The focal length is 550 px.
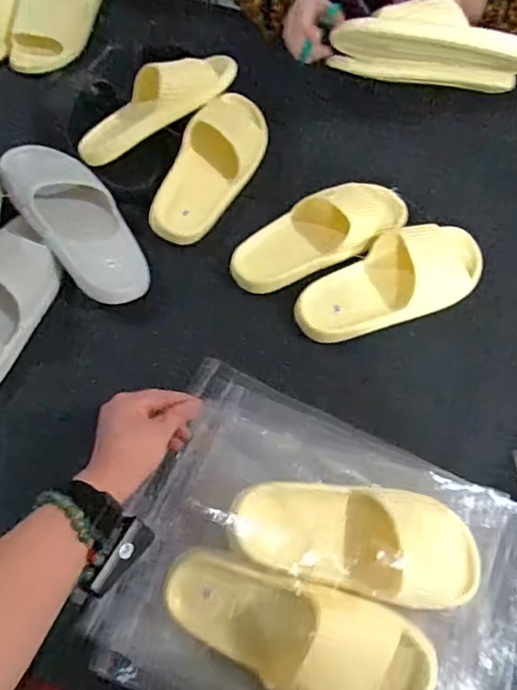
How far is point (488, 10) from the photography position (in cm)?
80.8

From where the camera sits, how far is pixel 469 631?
534 mm

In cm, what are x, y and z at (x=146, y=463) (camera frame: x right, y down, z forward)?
(-10.1, 10.7, 49.9)

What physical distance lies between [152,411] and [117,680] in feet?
0.853

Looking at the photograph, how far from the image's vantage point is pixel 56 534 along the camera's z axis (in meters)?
0.415

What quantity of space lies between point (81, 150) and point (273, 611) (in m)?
0.633

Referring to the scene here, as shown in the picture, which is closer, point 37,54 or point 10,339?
point 10,339

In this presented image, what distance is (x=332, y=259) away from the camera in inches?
27.81

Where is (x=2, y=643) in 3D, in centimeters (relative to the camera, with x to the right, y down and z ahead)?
(-16.8, 19.5, 36.3)

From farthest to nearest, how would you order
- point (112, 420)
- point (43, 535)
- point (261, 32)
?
point (261, 32)
point (112, 420)
point (43, 535)

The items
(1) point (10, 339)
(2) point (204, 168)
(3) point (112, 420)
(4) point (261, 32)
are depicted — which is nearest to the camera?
(3) point (112, 420)

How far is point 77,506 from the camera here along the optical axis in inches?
17.20

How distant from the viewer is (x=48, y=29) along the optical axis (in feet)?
2.964

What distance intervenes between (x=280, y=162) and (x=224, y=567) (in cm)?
57.0

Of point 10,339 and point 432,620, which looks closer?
point 432,620

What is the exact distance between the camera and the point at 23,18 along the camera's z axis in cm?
90.8

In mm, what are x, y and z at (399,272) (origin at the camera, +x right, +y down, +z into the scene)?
(180, -93, 709)

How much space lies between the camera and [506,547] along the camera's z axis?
0.568 metres

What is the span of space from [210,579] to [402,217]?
0.504 m

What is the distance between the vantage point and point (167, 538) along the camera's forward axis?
1.936 feet

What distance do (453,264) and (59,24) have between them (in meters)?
0.734

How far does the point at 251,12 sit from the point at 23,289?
1.891 ft

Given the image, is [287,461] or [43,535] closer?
[43,535]
